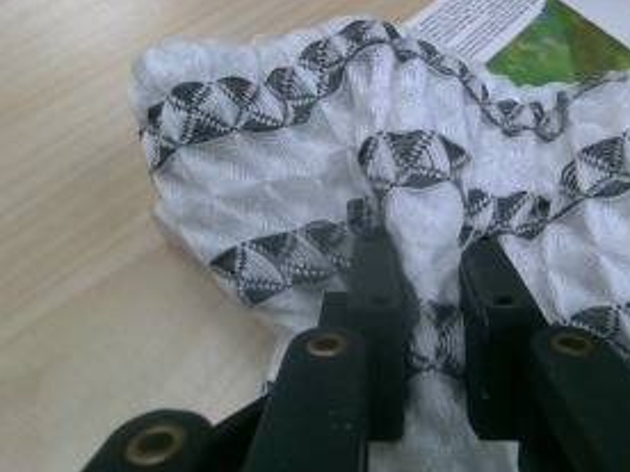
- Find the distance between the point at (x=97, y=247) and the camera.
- 0.139 m
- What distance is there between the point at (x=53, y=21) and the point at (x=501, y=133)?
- 0.153 m
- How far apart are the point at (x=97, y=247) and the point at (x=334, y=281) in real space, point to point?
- 0.074 m
